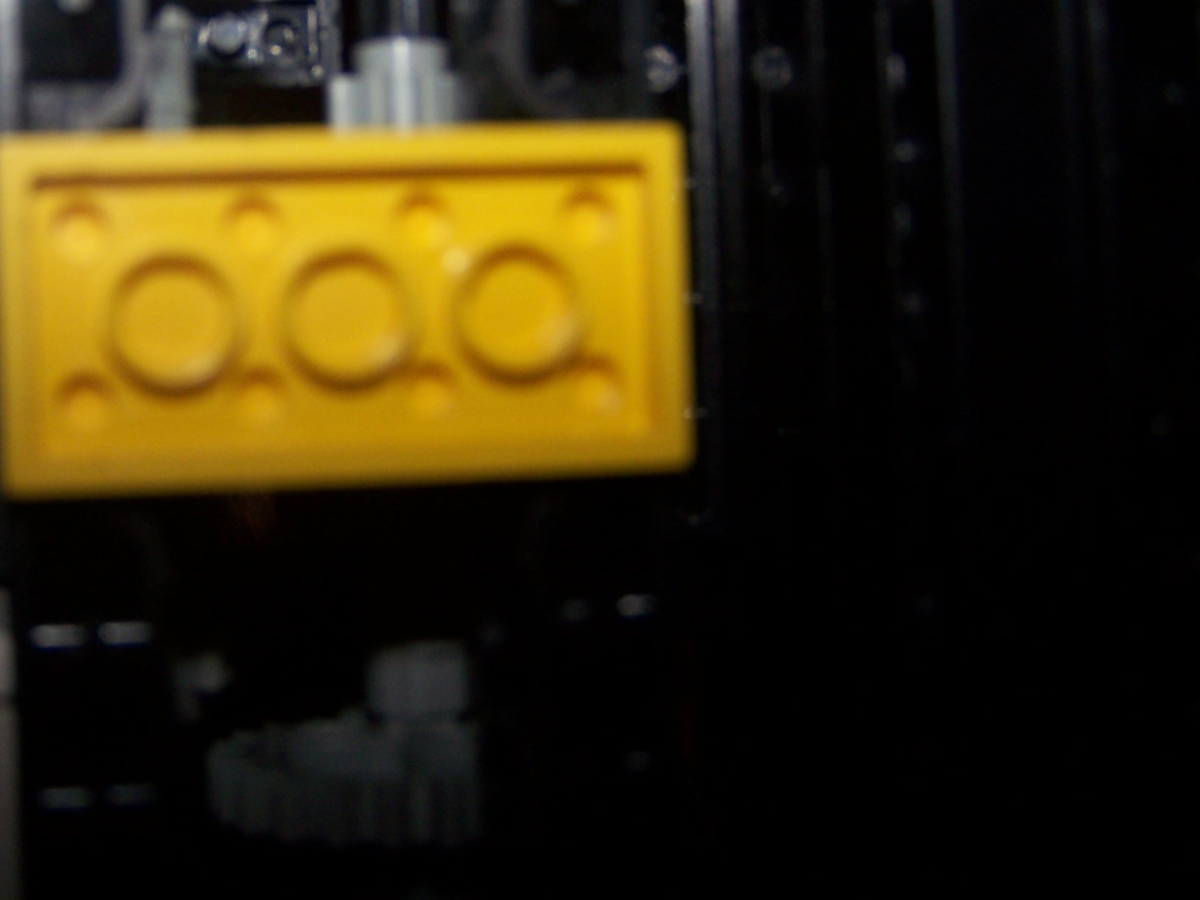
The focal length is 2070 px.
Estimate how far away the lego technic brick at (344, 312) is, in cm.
9.7
